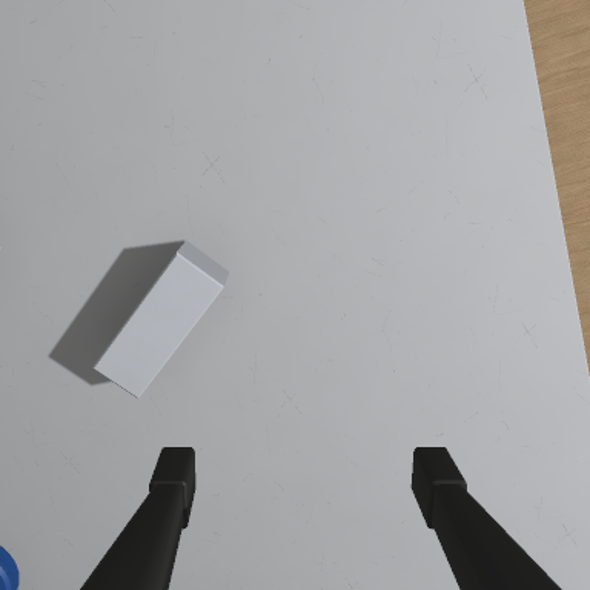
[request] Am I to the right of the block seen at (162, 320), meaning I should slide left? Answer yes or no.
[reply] yes
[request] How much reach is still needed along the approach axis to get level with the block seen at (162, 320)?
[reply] The block seen at (162, 320): 0.260 meters.
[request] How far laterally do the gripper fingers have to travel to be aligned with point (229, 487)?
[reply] Roughly 0.045 meters to the left for point (229, 487).
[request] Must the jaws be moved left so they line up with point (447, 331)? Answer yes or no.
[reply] no
